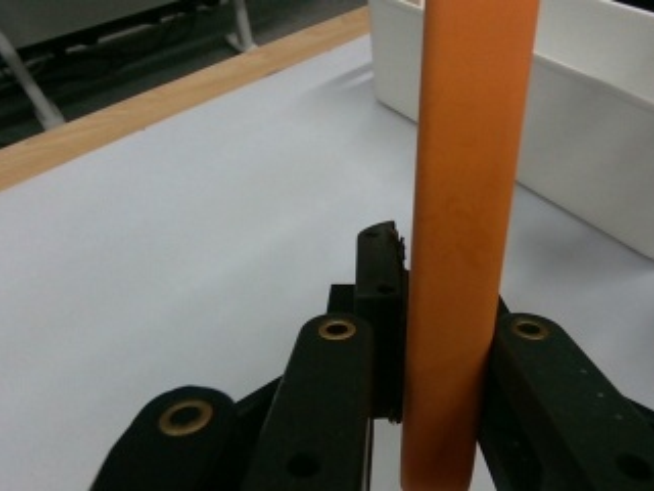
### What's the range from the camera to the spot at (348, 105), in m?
It's roughly 0.385 m from the lens.

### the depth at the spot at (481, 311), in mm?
Roughly 68 mm.

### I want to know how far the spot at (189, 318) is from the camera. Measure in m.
Somewhere near 0.258 m.

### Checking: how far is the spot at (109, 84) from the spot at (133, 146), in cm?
Just about 160.2 cm.

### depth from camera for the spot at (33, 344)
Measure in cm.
25.7 cm, roughly.

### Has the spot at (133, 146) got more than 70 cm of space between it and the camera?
no

